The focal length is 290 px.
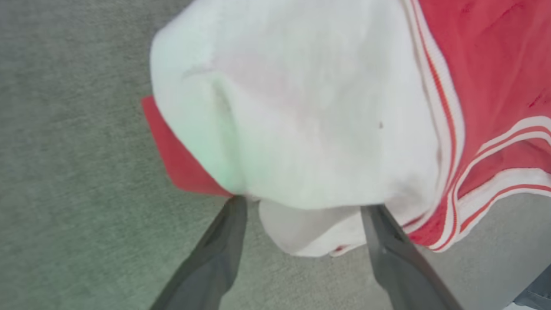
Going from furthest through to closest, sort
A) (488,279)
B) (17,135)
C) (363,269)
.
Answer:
(488,279)
(363,269)
(17,135)

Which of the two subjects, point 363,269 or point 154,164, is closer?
point 154,164

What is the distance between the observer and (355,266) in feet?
0.563

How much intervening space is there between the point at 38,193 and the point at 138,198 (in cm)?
3.5

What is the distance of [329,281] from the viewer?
0.166 metres

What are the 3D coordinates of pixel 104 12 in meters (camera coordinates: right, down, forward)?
(-0.067, -0.056, 0.119)

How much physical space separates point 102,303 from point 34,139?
0.072 metres

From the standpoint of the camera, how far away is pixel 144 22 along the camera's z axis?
12.4 cm

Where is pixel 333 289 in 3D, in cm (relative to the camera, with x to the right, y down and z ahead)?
(3.4, 8.0, 16.8)

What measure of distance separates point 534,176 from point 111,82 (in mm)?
284

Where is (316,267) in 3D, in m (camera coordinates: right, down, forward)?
(0.023, 0.064, 0.161)

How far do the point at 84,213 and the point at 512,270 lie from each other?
344 millimetres

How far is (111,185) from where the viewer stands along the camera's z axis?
0.125 metres

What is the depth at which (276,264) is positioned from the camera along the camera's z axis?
153 millimetres

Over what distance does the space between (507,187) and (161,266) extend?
0.234 meters

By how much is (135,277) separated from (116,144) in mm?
59

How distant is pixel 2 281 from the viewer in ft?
0.381

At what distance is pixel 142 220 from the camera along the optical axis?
0.130 meters

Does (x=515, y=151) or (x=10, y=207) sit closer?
(x=10, y=207)

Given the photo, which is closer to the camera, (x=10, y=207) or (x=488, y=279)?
(x=10, y=207)

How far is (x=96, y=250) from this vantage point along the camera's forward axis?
12.5 cm

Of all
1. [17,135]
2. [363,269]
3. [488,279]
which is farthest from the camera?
[488,279]

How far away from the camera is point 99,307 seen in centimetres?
12.8
